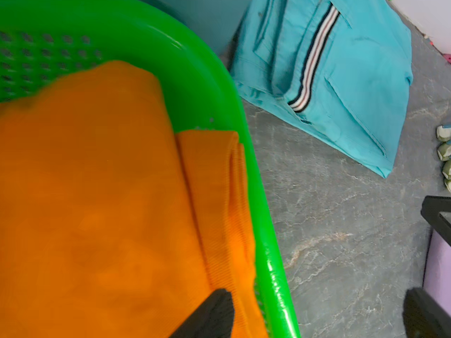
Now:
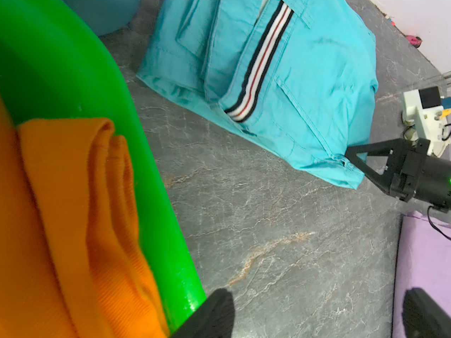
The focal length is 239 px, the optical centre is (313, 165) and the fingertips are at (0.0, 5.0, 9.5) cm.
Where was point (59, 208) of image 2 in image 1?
[208, 191]
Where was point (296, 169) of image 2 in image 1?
[339, 175]
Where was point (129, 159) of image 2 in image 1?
[244, 160]
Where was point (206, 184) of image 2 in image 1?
[268, 183]
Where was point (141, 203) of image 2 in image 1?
[249, 191]
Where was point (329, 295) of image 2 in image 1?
[361, 293]
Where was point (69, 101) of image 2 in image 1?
[205, 114]
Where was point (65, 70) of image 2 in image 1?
[205, 91]
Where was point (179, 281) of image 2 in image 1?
[266, 255]
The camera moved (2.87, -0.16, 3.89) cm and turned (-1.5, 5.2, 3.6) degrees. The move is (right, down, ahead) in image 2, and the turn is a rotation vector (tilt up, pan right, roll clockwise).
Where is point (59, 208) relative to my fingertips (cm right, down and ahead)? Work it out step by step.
Same point in image 1: (208, 191)
Lens distortion: small
Without the rotation = (208, 191) rotated by (1.5, -5.2, -3.6) degrees = (183, 193)
Parallax in x = 183 − 59 = 124 px
Pixels from centre = 183 − 313 = -130 px
Depth = (focal length × move right − pixels from centre × move ahead) ÷ parallax = (239 × 2.87 − (-130) × 3.89) ÷ 124 = (685.93 − (-505.7)) ÷ 124 = 1191.63 ÷ 124 = 9.6 cm
Right of the camera ≈ -10.3 cm
Down from the camera ≈ 1.6 cm
Offset = (right, down, depth) − fingertips = (-10.3, 1.6, 9.6) − (0.0, 5.0, 9.5) = (-10.3, -3.4, 0.1) cm
Would the fingertips close on that exact spot? no
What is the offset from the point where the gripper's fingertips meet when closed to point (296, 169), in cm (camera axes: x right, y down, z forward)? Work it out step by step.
Same point in image 1: (339, 175)
Lens distortion: small
Without the rotation = (339, 175) rotated by (1.5, -5.2, -3.6) degrees = (318, 168)
Parallax in x = 318 − 296 = 22 px
Pixels from centre = 318 − 313 = 5 px
Depth = (focal length × move right − pixels from centre × move ahead) ÷ parallax = (239 × 2.87 − 5 × 3.89) ÷ 22 = (685.93 − 19.45) ÷ 22 = 666.48 ÷ 22 = 30.3 cm
Right of the camera = (x − centre x) × depth ÷ focal length = (296 − 313) × 30.3 ÷ 239 = -2.2 cm
Down from the camera = (y − centre y) × depth ÷ focal length = (169 − 165) × 30.3 ÷ 239 = 0.5 cm
Offset = (right, down, depth) − fingertips = (-2.2, 0.5, 30.3) − (0.0, 5.0, 9.5) = (-2.2, -4.5, 20.8) cm
Would the fingertips close on that exact spot? no
